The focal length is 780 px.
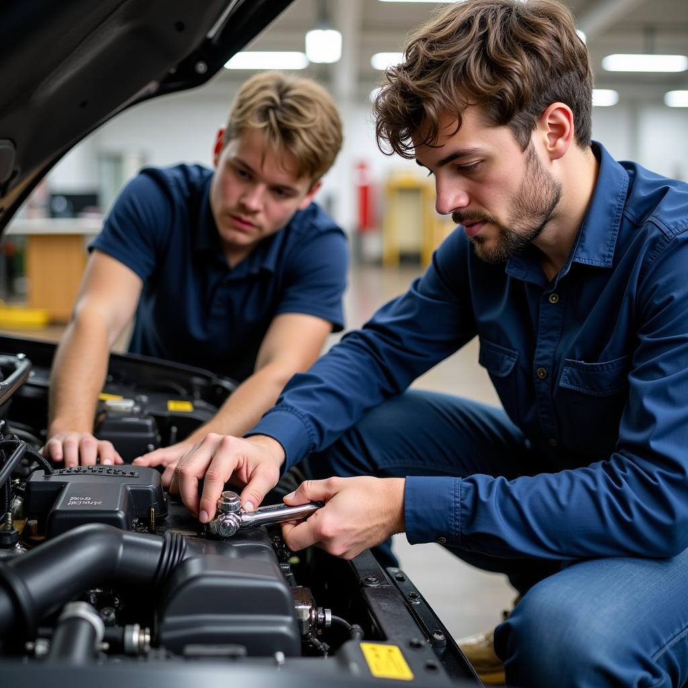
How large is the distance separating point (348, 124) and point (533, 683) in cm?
1385

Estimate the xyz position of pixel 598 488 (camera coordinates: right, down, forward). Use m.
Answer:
(0.33, 0.19, 1.02)

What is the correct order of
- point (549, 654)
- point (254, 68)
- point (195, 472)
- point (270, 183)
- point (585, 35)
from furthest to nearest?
point (254, 68), point (585, 35), point (270, 183), point (195, 472), point (549, 654)

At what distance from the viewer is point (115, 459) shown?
1.28 metres

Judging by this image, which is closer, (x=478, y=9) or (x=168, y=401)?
(x=478, y=9)

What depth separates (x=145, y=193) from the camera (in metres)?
2.01

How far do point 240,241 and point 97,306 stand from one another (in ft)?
1.21

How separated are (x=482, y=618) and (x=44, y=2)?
5.58ft

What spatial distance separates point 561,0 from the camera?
136 cm

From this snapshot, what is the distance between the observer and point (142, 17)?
122 cm

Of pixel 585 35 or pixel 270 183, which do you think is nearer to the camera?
pixel 270 183

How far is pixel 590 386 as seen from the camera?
1.21 metres

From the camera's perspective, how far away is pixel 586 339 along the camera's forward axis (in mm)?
1227

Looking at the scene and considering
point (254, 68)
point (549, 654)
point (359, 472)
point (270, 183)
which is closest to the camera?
point (549, 654)

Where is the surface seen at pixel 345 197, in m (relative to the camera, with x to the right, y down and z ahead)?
(0.03, -2.75, 14.59)

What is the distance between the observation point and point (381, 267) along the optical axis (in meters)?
13.6

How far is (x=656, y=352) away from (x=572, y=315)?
220 mm

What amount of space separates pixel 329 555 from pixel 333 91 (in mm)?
13553

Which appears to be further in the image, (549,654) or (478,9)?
(478,9)

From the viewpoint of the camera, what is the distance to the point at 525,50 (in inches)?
46.3

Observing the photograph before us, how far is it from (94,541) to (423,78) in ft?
2.68

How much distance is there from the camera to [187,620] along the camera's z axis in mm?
751

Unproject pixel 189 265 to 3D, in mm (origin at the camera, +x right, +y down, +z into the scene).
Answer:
(-400, -205, 2018)
